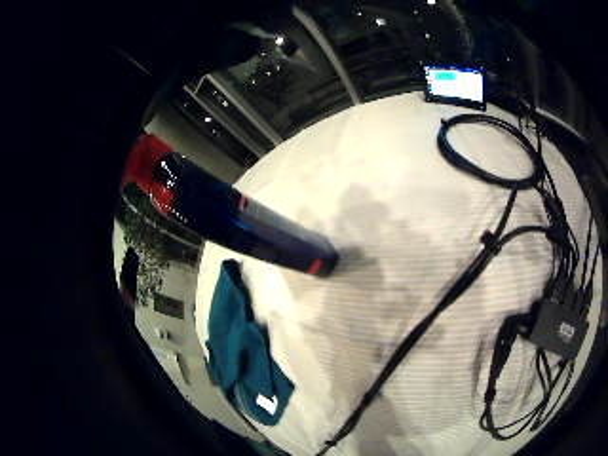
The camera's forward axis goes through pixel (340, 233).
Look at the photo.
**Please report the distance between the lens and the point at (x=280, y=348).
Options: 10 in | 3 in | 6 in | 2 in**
6 in

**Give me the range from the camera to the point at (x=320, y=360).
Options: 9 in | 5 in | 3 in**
5 in

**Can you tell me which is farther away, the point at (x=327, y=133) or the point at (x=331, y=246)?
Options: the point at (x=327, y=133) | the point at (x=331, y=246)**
the point at (x=327, y=133)

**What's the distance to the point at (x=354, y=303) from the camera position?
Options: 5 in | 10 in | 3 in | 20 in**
5 in

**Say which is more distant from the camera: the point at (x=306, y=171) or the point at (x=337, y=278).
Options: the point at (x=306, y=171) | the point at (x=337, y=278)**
the point at (x=306, y=171)

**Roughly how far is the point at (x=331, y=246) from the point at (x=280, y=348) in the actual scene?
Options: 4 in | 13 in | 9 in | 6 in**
6 in

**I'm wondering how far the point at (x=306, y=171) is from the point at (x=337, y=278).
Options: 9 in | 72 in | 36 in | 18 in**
9 in

